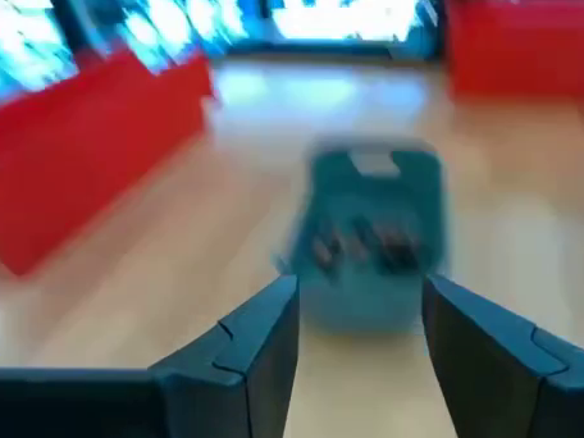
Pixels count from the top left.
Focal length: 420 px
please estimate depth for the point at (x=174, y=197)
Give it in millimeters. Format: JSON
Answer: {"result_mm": 435}
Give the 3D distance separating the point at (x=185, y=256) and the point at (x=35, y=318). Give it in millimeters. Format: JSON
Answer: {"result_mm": 117}
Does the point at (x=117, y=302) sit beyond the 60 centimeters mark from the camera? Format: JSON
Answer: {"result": false}
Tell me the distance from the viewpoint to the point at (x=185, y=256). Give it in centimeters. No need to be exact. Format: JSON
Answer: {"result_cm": 36}
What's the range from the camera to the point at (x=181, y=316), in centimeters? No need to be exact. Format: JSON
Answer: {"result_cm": 31}
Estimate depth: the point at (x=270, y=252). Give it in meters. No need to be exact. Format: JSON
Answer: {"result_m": 0.35}
